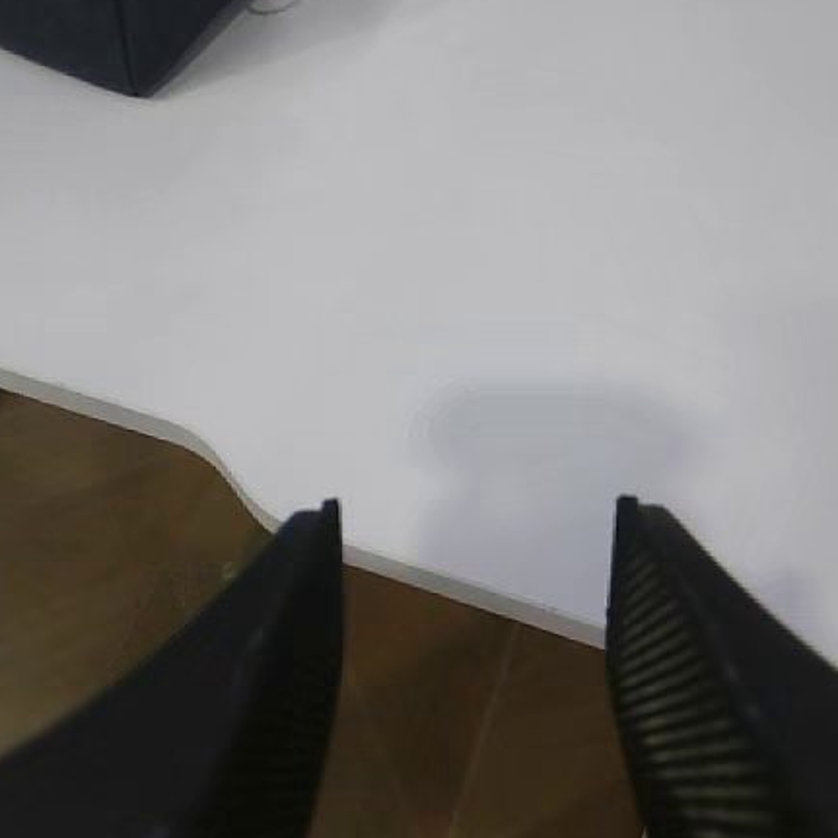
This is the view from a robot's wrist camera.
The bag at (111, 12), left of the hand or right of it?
Left for the bag at (111, 12).
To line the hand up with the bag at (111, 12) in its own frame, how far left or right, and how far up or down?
Move the gripper 15.9 centimeters left and 4.0 centimeters up.
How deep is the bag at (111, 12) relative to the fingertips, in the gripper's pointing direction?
37.3 centimeters or so.
